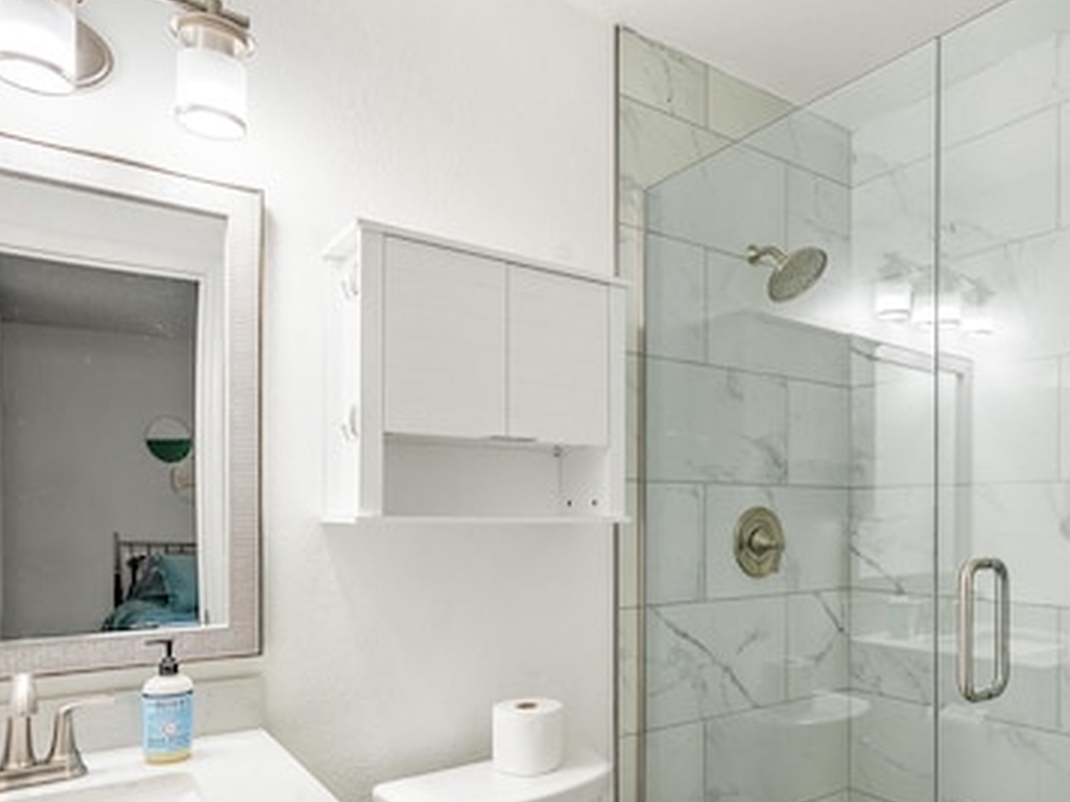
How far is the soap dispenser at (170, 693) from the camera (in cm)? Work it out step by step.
Edges: (168, 638), (168, 764)
Real size ≈ 18.9 cm
Size in pixels = 764 − 638 = 126 px
Focal length ≈ 800 px
Depth = focal length × real size / size in pixels = 800 × 18.9 / 126 = 120.0 cm
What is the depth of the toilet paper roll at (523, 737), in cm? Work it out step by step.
Edges: (528, 697), (528, 776)
Real size ≈ 14.7 cm
Size in pixels = 776 − 697 = 79 px
Depth = focal length × real size / size in pixels = 800 × 14.7 / 79 = 148.9 cm
